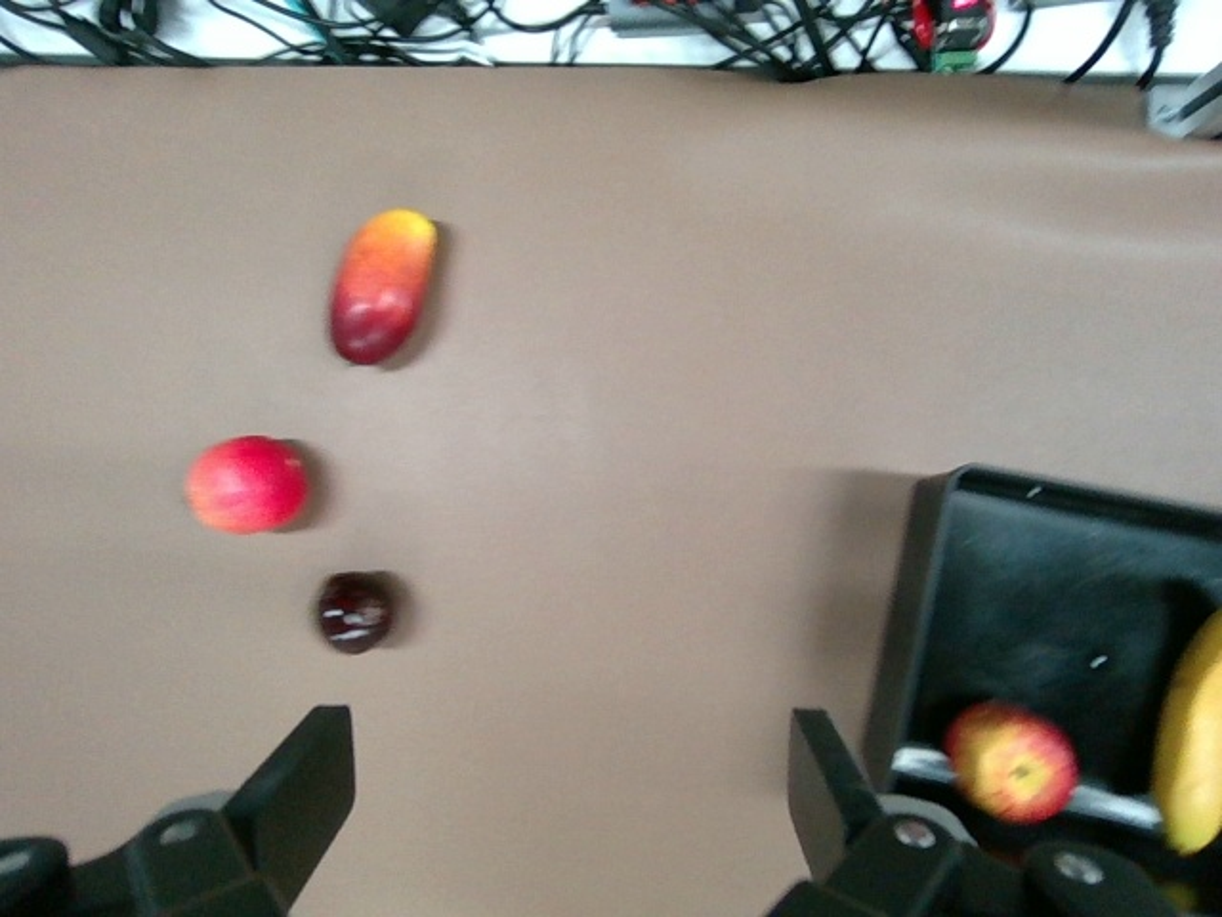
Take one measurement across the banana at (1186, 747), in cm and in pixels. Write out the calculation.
Real span: about 13.2 cm
Opposite edges: (1186, 650), (1186, 854)
Span in pixels = 854 - 650 = 204 px
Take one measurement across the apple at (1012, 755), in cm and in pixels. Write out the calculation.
Real span: about 7.1 cm
Opposite edges: (985, 810), (1034, 713)
Span in pixels = sqrt((1034 - 985)^2 + (810 - 713)^2) = 109 px
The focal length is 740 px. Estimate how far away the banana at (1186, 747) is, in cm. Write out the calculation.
Depth = focal length * real span / span in pixels = 740 * 13.2 / 204 = 47.9 cm
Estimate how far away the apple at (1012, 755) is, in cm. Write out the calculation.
Depth = focal length * real span / span in pixels = 740 * 7.1 / 109 = 48.2 cm
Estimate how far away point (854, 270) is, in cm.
54.5
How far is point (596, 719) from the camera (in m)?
0.574
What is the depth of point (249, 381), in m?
0.601
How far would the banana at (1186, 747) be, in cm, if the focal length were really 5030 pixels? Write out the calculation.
Depth = focal length * real span / span in pixels = 5030 * 13.2 / 204 = 325.5 cm
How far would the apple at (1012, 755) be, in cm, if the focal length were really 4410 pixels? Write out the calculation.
Depth = focal length * real span / span in pixels = 4410 * 7.1 / 109 = 287.3 cm
